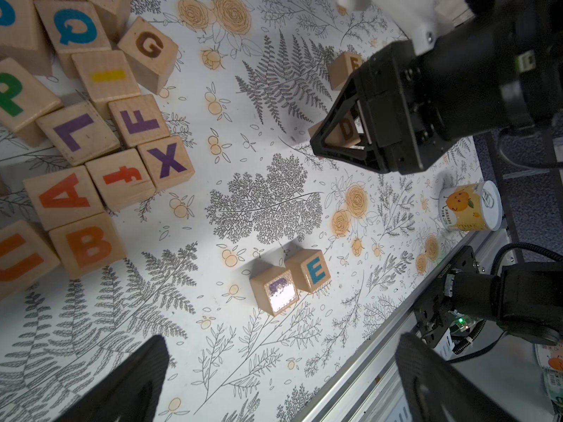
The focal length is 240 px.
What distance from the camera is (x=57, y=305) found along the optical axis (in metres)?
0.154

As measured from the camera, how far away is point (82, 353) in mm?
159

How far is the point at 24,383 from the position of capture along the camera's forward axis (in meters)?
0.143

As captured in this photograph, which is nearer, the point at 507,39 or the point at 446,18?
the point at 507,39

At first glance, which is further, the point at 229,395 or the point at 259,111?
the point at 259,111

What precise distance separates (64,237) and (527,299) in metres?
0.485

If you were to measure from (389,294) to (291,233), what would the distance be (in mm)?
178

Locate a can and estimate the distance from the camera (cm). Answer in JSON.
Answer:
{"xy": [470, 206], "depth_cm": 37.9}

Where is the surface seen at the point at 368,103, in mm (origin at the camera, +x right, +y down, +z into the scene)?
(51, -59, 139)

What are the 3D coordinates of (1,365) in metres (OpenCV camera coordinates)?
(-0.166, 0.086, 0.139)

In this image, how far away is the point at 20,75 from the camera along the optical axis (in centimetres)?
13.2

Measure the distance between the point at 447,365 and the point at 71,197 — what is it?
0.644 ft

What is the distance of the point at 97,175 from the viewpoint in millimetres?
148

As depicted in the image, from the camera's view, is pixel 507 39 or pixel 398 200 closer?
pixel 507 39

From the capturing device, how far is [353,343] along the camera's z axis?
28.8 centimetres

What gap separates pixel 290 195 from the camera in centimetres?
25.9

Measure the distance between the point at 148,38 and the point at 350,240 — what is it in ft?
0.889

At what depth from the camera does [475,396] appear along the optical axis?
2.54 inches
